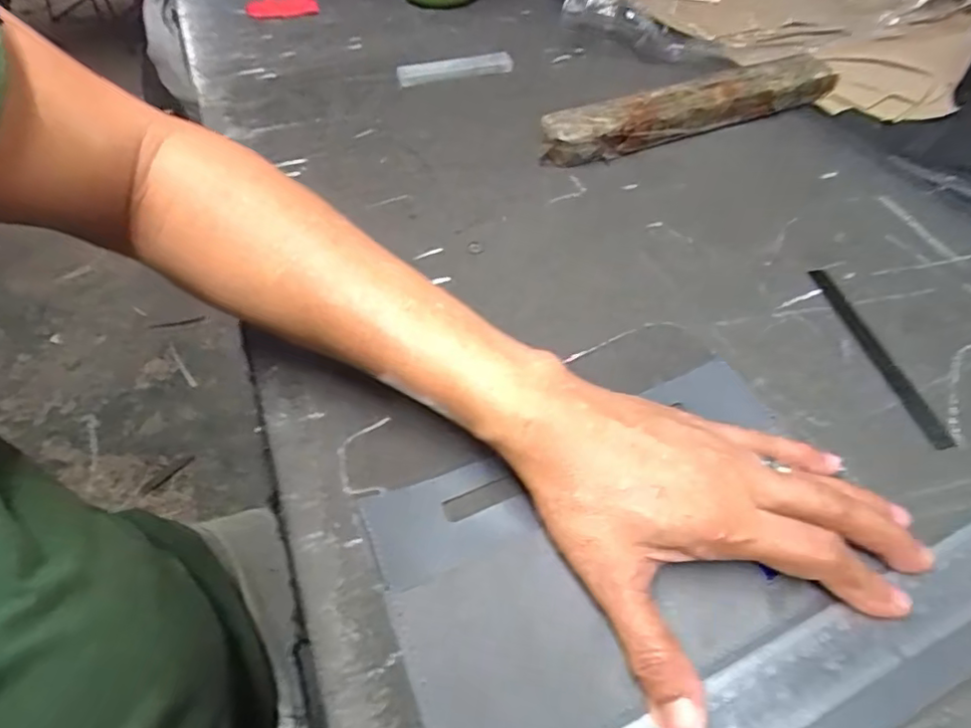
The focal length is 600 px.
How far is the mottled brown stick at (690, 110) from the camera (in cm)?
50.2
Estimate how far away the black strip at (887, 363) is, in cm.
35.0
